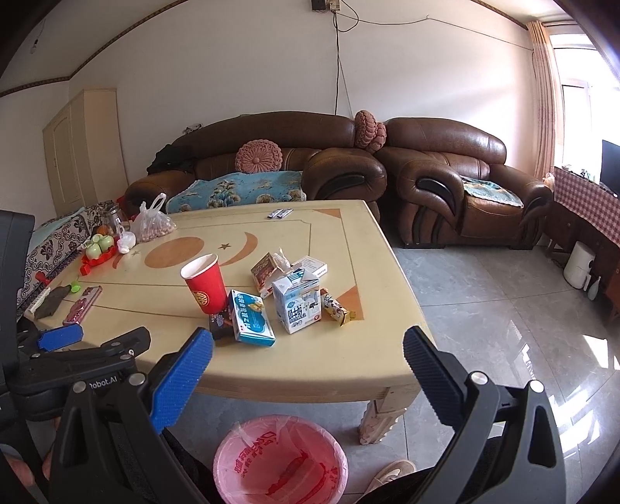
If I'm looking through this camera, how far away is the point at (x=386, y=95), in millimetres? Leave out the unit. 1677
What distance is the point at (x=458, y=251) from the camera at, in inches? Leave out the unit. 57.0
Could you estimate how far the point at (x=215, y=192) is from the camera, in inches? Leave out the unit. 55.5
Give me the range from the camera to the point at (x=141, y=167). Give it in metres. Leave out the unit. 2.150
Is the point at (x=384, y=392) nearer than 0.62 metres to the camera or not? yep
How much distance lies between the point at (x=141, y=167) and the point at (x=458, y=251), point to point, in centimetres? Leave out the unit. 329.0
